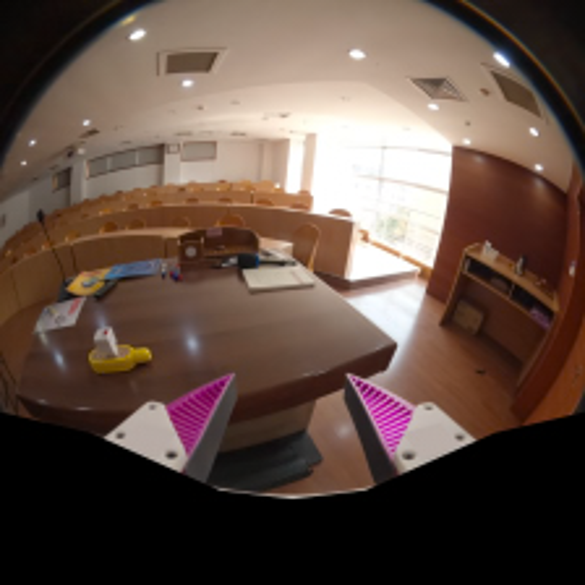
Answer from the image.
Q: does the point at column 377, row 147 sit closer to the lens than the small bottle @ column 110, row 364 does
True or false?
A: False
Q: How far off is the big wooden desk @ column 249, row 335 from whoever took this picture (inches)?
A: Roughly 23.2 inches
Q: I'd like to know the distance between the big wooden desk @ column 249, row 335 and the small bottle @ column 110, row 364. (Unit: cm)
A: Roughly 37.6 centimetres
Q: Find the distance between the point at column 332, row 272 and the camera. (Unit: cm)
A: Roughly 318.9 centimetres
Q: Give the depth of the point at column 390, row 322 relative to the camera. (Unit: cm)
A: Roughly 248.6 centimetres
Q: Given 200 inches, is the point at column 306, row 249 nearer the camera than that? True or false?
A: True
